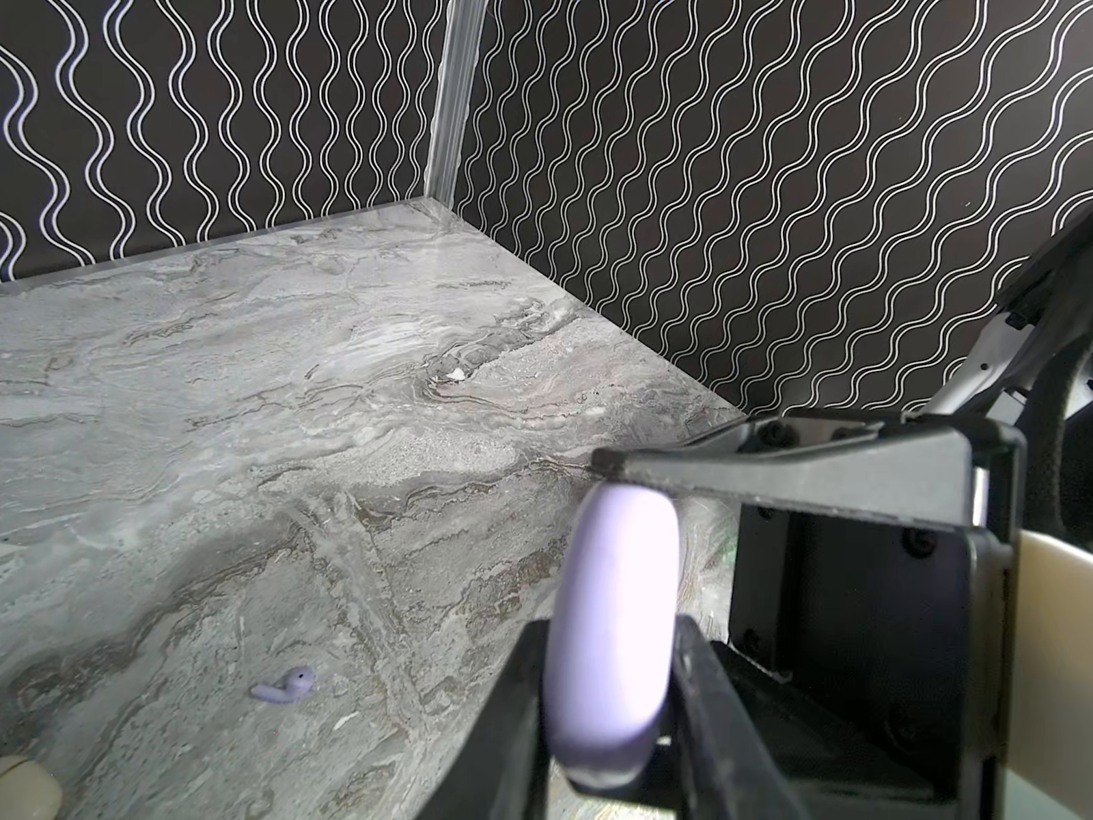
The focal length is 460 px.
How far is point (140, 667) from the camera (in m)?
0.28
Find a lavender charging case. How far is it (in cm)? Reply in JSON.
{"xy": [613, 568], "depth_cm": 7.3}
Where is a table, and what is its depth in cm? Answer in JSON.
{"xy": [183, 426], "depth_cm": 38.8}
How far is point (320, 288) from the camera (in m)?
0.56
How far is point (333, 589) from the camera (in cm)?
35.1
